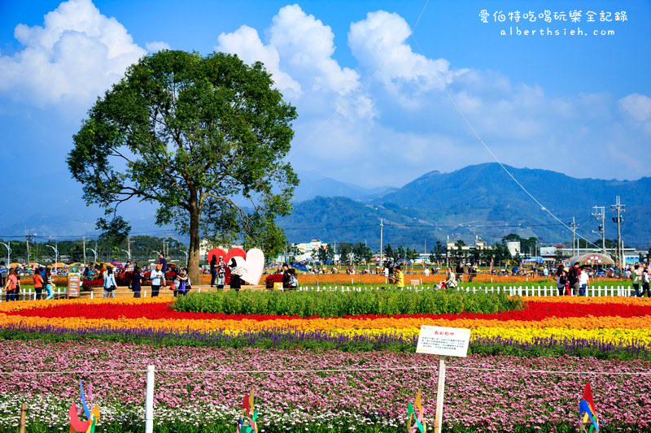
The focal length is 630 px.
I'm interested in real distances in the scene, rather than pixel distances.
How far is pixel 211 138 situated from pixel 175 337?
2143 centimetres

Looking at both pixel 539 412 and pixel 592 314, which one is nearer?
pixel 539 412

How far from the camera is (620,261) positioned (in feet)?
221

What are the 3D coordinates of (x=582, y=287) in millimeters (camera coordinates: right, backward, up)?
(10164, -24812, -2803)

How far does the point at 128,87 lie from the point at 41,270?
12168 millimetres

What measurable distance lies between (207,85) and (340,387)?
88.2ft

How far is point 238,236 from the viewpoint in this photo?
119 feet

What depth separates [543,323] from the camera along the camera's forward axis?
1499 centimetres

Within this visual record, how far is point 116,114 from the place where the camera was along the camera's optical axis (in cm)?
3247

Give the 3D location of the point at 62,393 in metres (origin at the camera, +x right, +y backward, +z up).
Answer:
(-3.52, -8.39, -2.37)

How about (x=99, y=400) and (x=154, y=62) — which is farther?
(x=154, y=62)

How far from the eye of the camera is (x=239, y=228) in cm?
3603

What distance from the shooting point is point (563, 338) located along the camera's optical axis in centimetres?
1282

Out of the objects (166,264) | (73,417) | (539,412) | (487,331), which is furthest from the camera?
(166,264)

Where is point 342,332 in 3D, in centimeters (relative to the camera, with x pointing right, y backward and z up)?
(35, -1318, -245)

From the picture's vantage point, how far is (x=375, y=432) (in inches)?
274

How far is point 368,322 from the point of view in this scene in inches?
589

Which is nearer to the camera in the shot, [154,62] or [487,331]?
[487,331]

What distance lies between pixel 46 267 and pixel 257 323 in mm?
13591

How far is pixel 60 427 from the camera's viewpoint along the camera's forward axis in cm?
727

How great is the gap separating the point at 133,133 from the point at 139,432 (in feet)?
89.8

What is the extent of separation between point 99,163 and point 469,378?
28907mm

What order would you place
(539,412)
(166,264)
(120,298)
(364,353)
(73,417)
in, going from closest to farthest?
1. (73,417)
2. (539,412)
3. (364,353)
4. (120,298)
5. (166,264)
